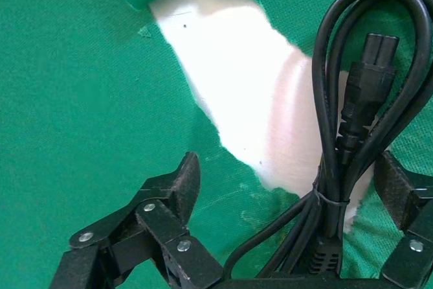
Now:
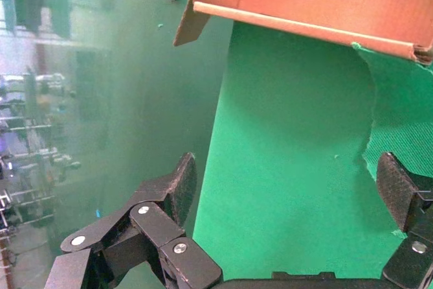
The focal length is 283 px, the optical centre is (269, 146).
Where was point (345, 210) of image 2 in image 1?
[91, 30]
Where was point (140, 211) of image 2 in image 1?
on the gripper
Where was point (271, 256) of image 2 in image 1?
[33, 130]
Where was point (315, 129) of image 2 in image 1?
out of view
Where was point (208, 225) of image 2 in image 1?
out of view
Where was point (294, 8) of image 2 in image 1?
out of view
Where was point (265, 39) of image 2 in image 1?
out of view
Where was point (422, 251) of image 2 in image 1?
on the gripper
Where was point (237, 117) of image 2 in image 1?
out of view
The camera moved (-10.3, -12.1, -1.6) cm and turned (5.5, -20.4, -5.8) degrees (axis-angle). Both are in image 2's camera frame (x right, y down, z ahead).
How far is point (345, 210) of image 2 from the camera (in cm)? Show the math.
Match in image 1: (91, 30)
Lens distortion: small
Without the rotation = (91, 30) rotated by (-5.5, 20.4, 5.8) degrees = (222, 63)
Disparity in y = 63 - 210 = -147 px
Pixels from centre = 63 - 146 = -83 px
Depth = (focal length * move down - pixels from centre * move ahead) / disparity = (283 * (-12.1) - (-83) * (-1.6)) / (-147) = (-3424.3 - 132.8) / (-147) = -3557.1 / (-147) = 24.2 cm
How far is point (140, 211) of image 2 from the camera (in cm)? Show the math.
Match in image 1: it moves with the camera, so can't triangulate
Estimated depth: about 10.4 cm
